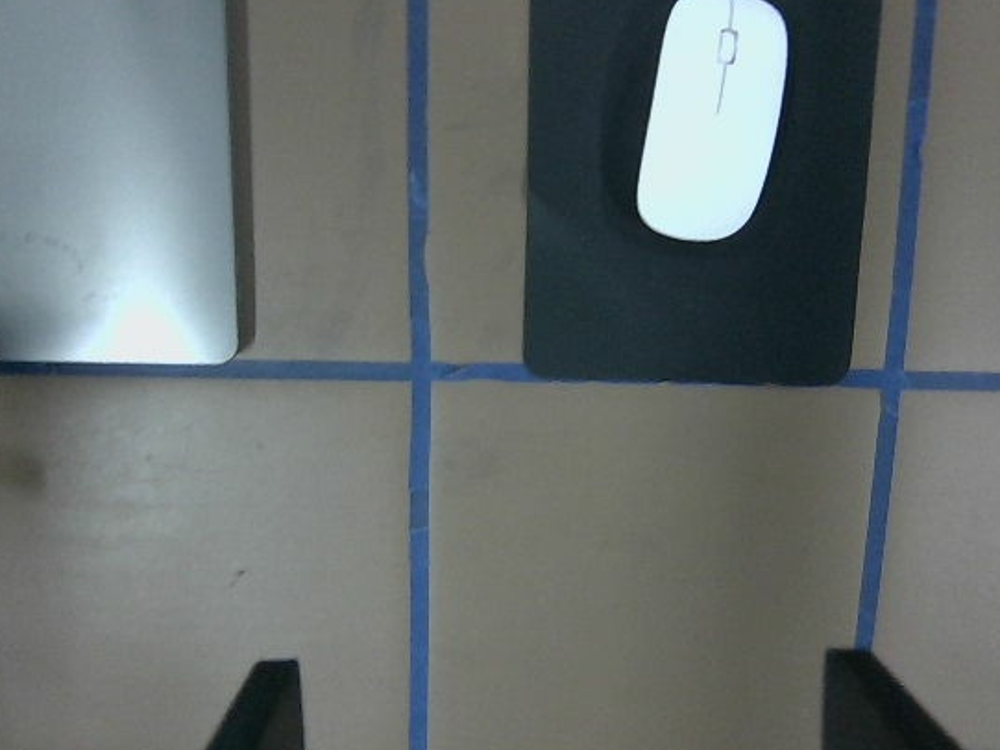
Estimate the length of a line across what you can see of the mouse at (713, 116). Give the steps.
Real size ≈ 5.9 cm
Opposite edges: (652, 105), (777, 128)
Size in pixels = sqrt((777 - 652)^2 + (128 - 105)^2) = 127 px
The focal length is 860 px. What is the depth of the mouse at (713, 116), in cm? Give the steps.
Depth = focal length * real size / size in pixels = 860 * 5.9 / 127 = 40.0 cm
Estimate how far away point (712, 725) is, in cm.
47.0
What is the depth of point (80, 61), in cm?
39.2
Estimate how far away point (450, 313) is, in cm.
42.5
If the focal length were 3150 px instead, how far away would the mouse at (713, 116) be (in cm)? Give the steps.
Depth = focal length * real size / size in pixels = 3150 * 5.9 / 127 = 146.3 cm
